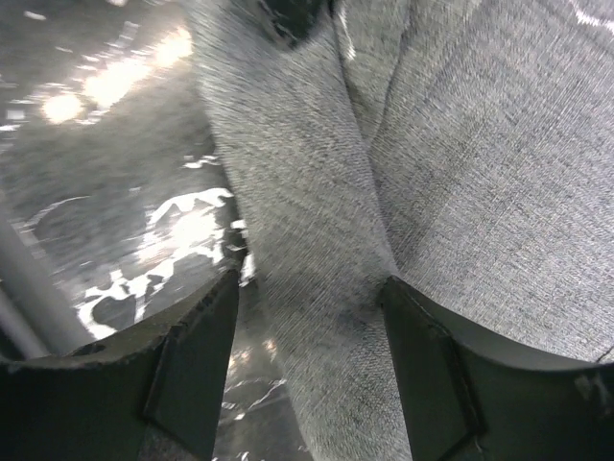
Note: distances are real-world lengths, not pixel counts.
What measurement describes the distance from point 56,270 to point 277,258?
9.6 centimetres

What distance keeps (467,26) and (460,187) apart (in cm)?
6.2

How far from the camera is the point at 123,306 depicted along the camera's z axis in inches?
6.50

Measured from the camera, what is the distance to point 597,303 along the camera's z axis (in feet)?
0.581

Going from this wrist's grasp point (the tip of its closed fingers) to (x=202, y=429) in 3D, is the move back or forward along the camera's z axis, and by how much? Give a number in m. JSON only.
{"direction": "back", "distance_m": 0.043}

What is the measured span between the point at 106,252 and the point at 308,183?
9.1 cm

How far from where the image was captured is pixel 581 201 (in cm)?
16.2

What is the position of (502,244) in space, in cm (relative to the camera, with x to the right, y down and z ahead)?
(8.5, 0.4, 16.6)

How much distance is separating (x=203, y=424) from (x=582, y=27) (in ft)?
0.636

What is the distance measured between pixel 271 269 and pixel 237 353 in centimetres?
5.0

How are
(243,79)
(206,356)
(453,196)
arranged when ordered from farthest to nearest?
(453,196)
(243,79)
(206,356)

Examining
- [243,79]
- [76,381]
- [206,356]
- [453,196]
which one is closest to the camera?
[76,381]

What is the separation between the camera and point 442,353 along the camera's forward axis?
0.275ft

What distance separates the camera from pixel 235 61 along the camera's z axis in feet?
0.438

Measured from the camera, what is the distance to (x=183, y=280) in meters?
0.163

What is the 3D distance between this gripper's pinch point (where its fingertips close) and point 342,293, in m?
0.015

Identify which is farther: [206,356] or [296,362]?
[296,362]

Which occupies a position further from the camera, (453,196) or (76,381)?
(453,196)

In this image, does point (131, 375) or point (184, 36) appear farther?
point (184, 36)

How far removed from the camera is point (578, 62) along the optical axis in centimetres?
14.7

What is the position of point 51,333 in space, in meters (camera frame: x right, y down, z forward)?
(-0.118, 0.045, 0.169)

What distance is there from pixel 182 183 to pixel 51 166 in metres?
0.052

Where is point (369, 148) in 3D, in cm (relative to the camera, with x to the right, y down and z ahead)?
(2.4, -3.5, 15.1)

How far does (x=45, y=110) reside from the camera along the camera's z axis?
0.464 feet

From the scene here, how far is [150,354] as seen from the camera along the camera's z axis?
0.244 ft

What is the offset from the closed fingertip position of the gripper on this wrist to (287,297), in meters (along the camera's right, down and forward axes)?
(-0.008, 0.006, 0.005)

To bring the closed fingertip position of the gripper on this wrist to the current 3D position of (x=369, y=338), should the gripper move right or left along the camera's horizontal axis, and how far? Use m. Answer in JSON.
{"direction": "right", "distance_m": 0.026}
